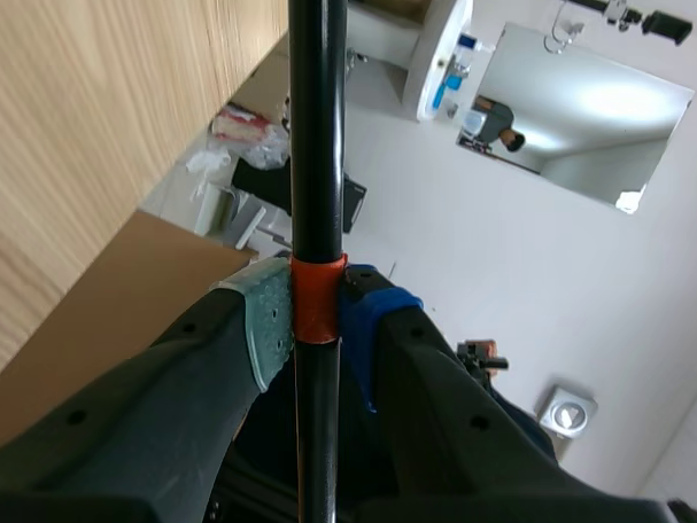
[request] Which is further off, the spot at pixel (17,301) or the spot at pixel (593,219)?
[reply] I think the spot at pixel (593,219).
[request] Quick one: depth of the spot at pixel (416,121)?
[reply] I'd estimate 7.1 feet.
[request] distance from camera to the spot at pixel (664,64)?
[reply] The camera is 6.4 feet from the spot at pixel (664,64).
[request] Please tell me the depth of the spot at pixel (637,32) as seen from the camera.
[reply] I'd say 6.4 feet.
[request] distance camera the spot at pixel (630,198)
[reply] The camera is 6.8 feet from the spot at pixel (630,198).
